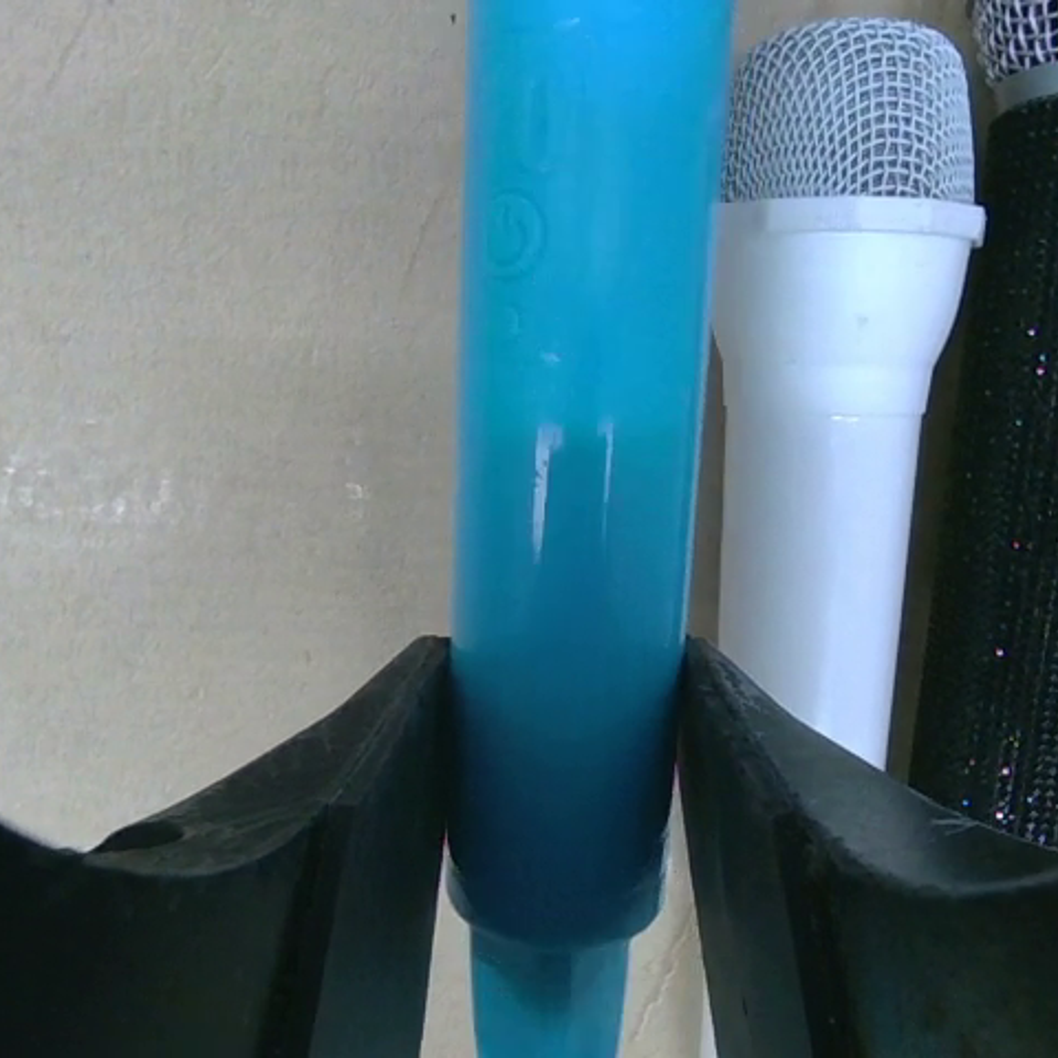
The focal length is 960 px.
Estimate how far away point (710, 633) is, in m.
0.202
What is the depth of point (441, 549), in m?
0.196
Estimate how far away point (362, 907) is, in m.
0.086
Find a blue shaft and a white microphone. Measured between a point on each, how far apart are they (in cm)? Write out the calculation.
Blue shaft: pixel (596, 71), depth: about 10.7 cm
White microphone: pixel (847, 214), depth: about 15.2 cm
Gap across the image: about 4.1 cm
Depth gap = 15.2 - 10.7 = 4.5 cm
Straight-line distance = sqrt(gap across the image^2 + depth gap^2) = sqrt(4.1^2 + 4.5^2) = 6.1 cm
